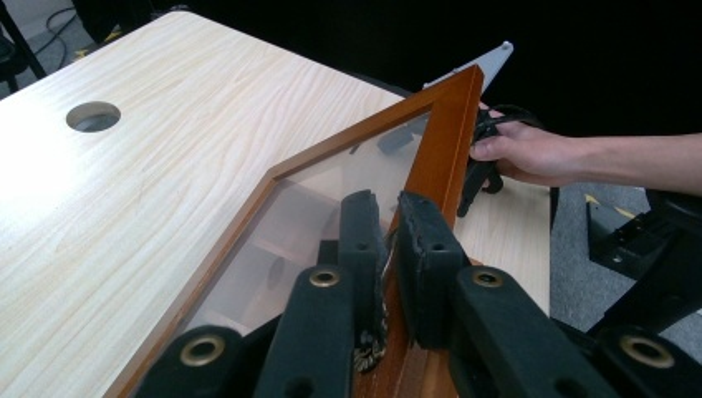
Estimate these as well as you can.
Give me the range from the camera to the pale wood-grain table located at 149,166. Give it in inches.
14.3 in

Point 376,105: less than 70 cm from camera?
Yes

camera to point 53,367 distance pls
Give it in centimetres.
24.6 cm

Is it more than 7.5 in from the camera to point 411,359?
No

